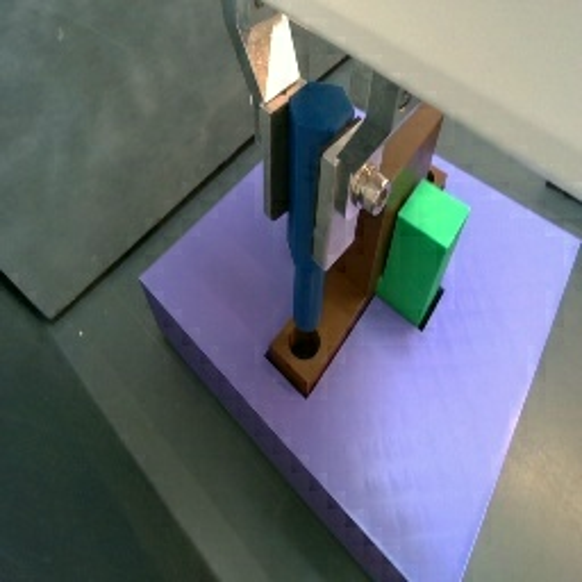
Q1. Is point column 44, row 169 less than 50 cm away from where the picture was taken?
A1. yes

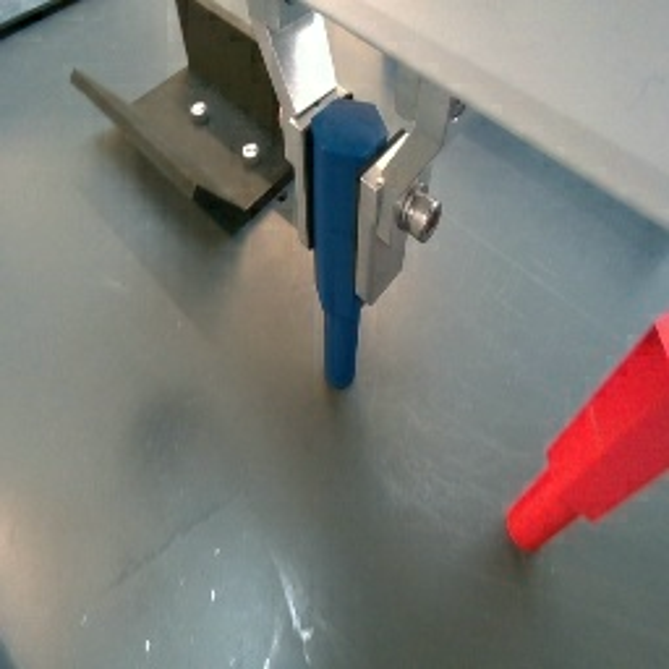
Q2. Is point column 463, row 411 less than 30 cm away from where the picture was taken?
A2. yes

